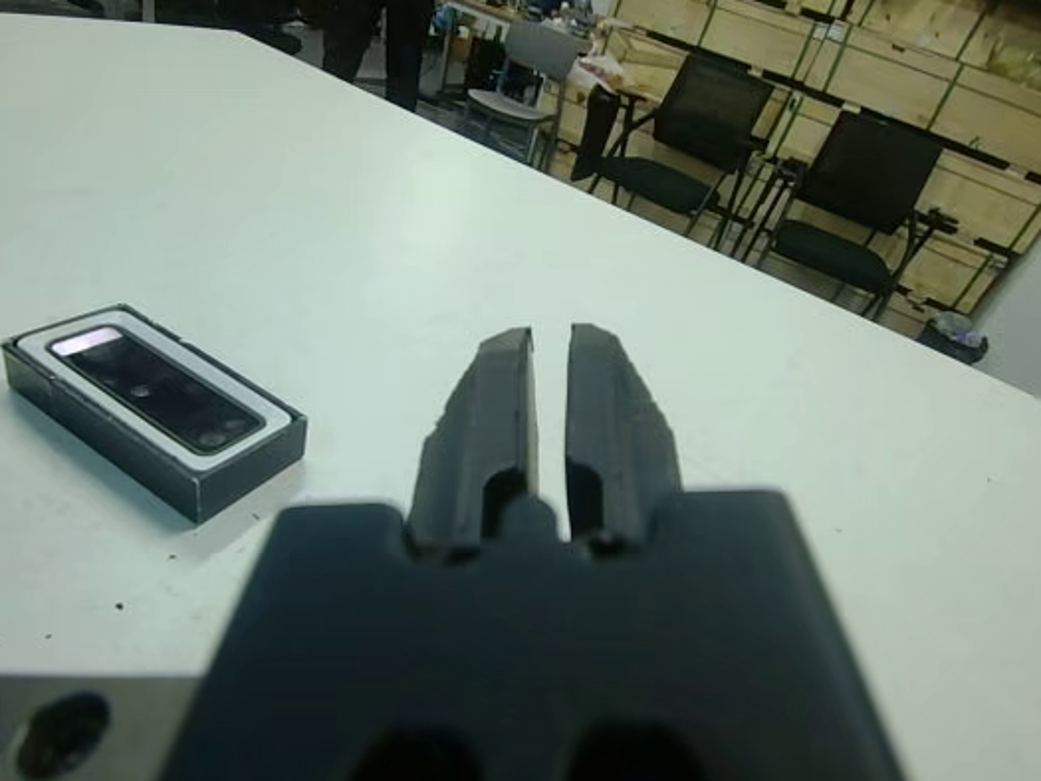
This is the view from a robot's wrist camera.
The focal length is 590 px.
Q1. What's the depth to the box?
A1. about 210 millimetres

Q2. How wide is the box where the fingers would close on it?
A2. about 55 millimetres

